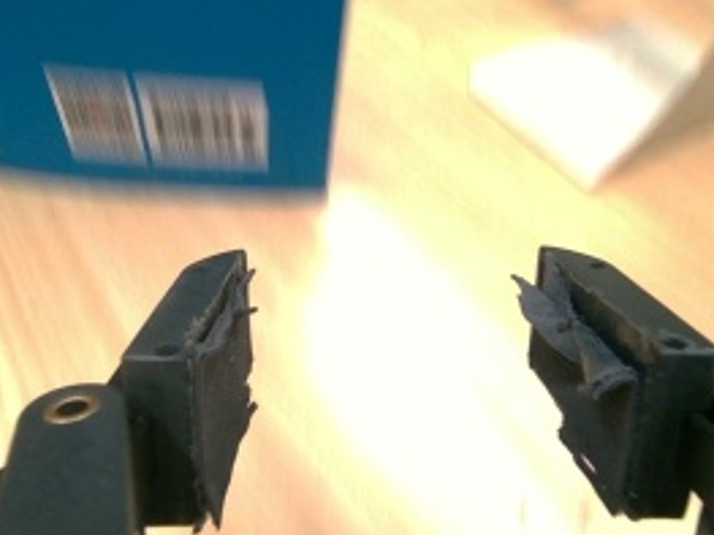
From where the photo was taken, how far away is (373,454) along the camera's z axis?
6.45 inches

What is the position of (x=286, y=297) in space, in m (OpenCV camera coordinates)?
(-0.023, 0.009, 0.191)

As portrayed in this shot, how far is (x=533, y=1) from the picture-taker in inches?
13.14

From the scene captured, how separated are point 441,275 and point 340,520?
3.42 inches

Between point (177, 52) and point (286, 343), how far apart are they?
95 millimetres

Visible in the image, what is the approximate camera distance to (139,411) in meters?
0.068

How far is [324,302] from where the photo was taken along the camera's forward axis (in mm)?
192

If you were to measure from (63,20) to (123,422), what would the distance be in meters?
0.153

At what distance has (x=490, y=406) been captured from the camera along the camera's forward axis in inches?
6.96

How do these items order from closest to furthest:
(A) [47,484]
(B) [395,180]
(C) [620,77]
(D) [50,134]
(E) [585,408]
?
(A) [47,484], (E) [585,408], (D) [50,134], (B) [395,180], (C) [620,77]

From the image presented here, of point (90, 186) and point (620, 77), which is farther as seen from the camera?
point (620, 77)

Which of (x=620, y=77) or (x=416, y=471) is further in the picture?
(x=620, y=77)

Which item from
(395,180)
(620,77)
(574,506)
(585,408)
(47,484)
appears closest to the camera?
(47,484)

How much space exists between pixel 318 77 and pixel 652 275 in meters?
0.138

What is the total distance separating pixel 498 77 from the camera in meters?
0.281

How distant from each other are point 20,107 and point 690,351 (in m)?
0.203

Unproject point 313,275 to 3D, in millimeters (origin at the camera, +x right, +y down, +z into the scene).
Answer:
(-15, 3, 197)

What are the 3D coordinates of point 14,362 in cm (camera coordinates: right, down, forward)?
(-9.8, 2.7, 16.7)

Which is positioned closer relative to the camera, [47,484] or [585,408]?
[47,484]

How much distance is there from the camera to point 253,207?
0.698 ft

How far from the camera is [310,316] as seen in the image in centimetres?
18.8

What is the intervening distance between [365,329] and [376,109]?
0.367 feet

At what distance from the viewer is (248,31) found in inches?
6.77
